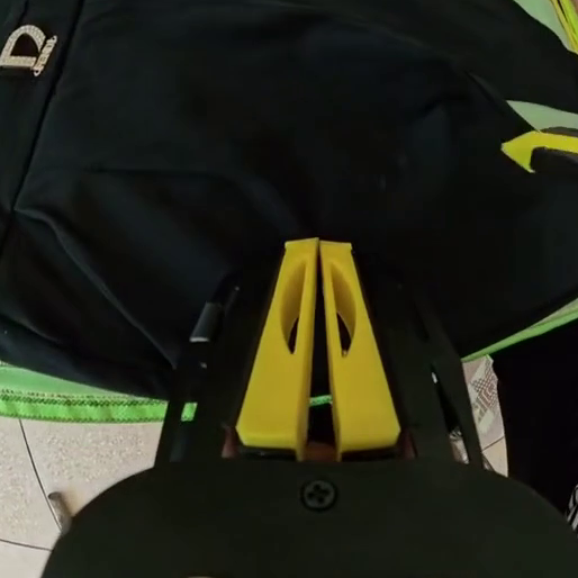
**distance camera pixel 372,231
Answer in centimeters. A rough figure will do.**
Approximately 24 cm.

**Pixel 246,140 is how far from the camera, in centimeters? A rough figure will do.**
Its depth is about 20 cm.

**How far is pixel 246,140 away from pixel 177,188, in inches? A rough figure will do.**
Just about 2 in.

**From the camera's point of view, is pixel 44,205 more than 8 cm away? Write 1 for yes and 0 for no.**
1

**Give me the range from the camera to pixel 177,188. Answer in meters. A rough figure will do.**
Close to 0.18 m.

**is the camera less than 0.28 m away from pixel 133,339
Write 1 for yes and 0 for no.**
1

